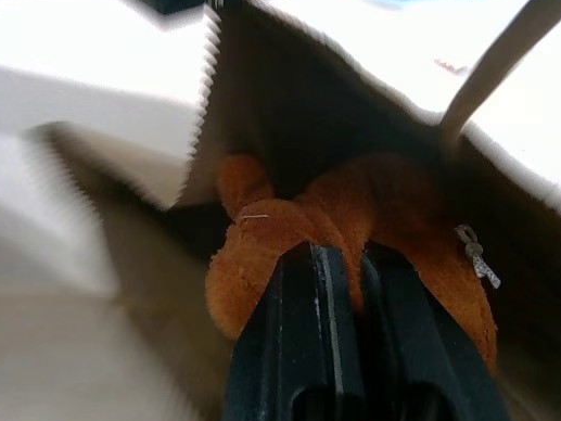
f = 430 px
From where this photo was taken, how far away is the brown toy at (409,222)? (in centimetres)
10.4

Now find how far the point at (246,193) is from the point at (415,340). (in centimetres)
7.5

Tell me which of the point at (470,372) and the point at (229,321) is more distant from the lens.
point at (229,321)

Camera distance of the point at (469,359)? (in centimetres)
6.1

Say the depth of the point at (311,217). (in centimetres)
10.4

Length of the straight line joining the point at (469,359) and the brown toy at (409,222)? (in centimetres)
4.7

Would the point at (246,193) be more than 6 cm from the camera in this shot? Reply YES or NO.
YES.

